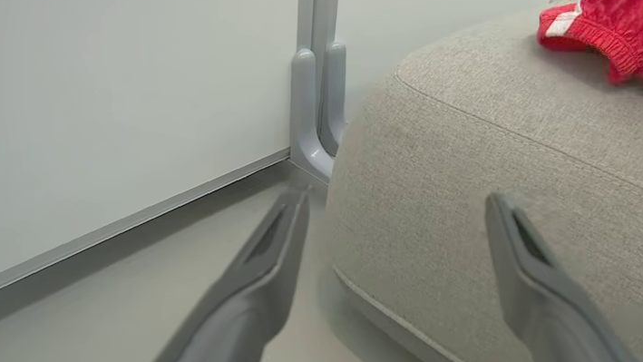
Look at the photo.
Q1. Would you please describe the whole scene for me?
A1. Two grey gripper fingers reach into view from the bottom of the photo, in front of a large rounded beige object on a pale grey floor. Part of a red and white item shows at the top right. On the left is a plain white panel with grey edging, with grey upright supports near its end.

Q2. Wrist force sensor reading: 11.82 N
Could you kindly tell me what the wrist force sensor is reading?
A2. 11.82 N

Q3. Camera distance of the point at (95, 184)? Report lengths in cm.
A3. 51.4 centimeters

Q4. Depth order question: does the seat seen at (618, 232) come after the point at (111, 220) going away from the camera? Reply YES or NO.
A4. NO

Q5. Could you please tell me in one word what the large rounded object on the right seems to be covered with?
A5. Fabric

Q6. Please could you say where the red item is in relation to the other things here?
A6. It is on top of the rounded beige piece of furniture.

